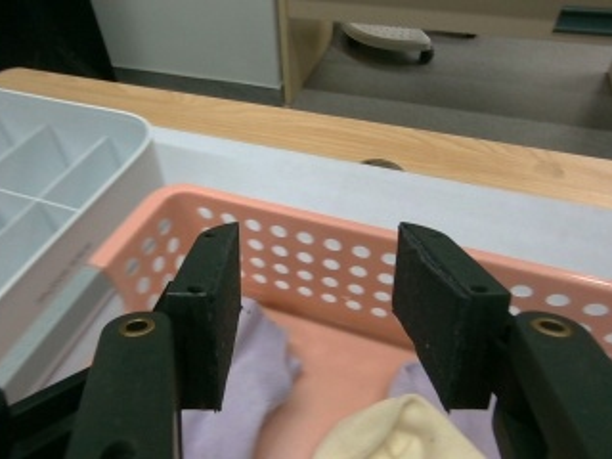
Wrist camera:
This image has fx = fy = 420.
In this image, the depth of point (x=100, y=94) is roughly 50.1 centimeters.
Measured point to point, the cream sock at (x=393, y=435) and point (x=406, y=60) are 179.2 centimeters apart.
Of the cream sock at (x=393, y=435) and point (x=119, y=98), nearest the camera position is the cream sock at (x=393, y=435).
Depth-wise, of point (x=406, y=60) and the lavender sock at (x=257, y=373), the nearer is the lavender sock at (x=257, y=373).
Measured from the camera, point (x=415, y=60) is 175.0 centimeters away.
